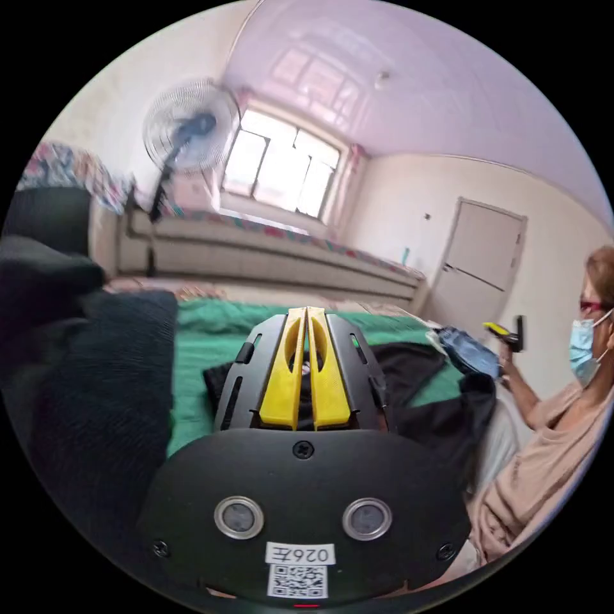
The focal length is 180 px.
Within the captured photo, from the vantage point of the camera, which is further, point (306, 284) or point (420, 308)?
point (420, 308)

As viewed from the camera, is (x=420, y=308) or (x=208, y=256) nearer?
(x=208, y=256)

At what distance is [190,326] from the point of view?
0.614 meters

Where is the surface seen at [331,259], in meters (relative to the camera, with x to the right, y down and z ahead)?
(0.254, -0.593, 1.931)

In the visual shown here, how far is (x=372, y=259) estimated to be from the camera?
2217 mm

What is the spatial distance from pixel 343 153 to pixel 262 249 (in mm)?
4029

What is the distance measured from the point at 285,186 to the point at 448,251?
11.600 ft

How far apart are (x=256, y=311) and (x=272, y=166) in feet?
12.569

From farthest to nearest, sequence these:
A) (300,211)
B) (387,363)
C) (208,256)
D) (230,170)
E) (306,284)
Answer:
1. (300,211)
2. (230,170)
3. (306,284)
4. (208,256)
5. (387,363)

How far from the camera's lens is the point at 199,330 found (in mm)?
619

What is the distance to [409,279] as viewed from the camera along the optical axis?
9.375 ft

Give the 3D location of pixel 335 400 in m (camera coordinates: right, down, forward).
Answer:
(0.011, 0.035, 0.069)

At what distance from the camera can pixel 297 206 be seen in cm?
372.7

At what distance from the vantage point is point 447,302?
8.584 feet

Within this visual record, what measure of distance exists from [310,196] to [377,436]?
4620mm

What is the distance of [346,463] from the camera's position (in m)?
0.043

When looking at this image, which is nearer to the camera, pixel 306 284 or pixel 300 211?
pixel 306 284

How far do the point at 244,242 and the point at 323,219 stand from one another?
3.243 meters

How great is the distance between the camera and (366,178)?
3.765 m

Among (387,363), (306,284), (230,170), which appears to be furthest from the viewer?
(230,170)

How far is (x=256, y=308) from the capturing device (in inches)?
34.70

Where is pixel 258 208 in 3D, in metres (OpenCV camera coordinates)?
(-1.042, -2.189, 3.319)

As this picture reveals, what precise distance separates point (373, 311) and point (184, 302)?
1270 mm
